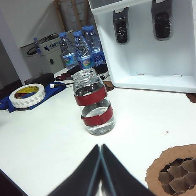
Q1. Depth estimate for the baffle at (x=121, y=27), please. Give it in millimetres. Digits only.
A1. 466

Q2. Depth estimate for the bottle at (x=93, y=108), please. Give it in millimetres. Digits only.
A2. 375

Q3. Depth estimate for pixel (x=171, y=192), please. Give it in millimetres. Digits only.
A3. 246

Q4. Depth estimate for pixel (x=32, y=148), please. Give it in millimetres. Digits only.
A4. 439

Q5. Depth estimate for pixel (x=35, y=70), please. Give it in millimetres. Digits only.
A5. 2341

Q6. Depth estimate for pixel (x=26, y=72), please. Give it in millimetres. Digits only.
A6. 2509

